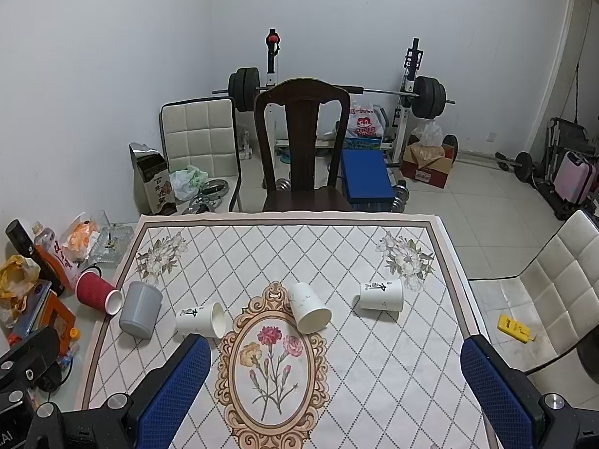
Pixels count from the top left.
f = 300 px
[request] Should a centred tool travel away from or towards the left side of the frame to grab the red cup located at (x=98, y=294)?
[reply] towards
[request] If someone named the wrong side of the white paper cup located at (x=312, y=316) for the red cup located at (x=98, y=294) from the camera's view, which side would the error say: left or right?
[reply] right
